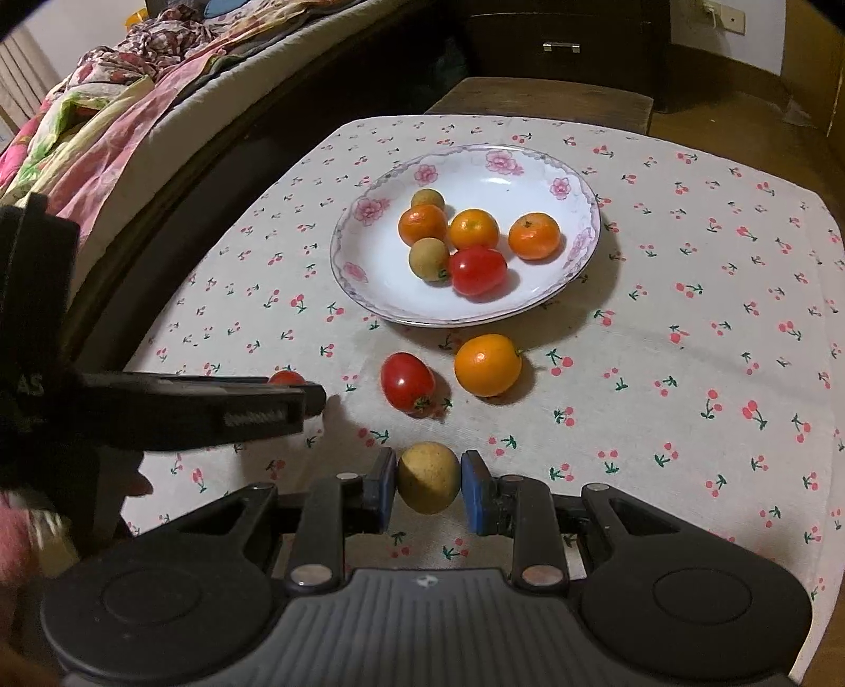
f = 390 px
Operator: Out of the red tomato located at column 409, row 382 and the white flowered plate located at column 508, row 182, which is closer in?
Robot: The red tomato
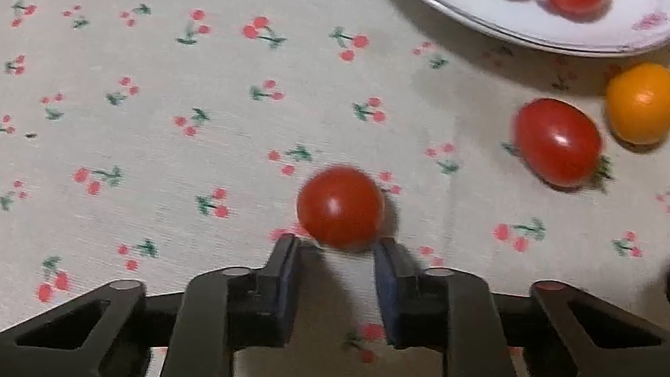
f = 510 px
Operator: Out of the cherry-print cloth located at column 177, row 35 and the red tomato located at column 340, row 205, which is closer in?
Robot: The red tomato
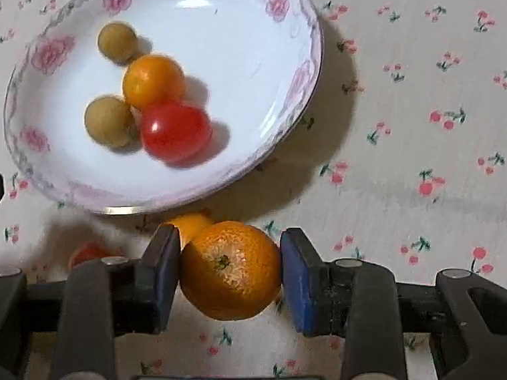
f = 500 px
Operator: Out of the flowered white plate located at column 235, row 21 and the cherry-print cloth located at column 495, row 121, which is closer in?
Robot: The cherry-print cloth
